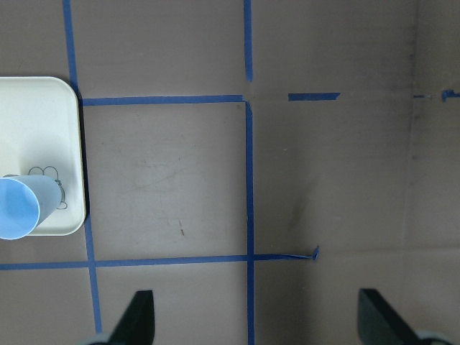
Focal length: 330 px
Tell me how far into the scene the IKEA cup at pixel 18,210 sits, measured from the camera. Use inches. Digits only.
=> 17.6
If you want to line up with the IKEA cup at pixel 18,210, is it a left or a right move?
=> left
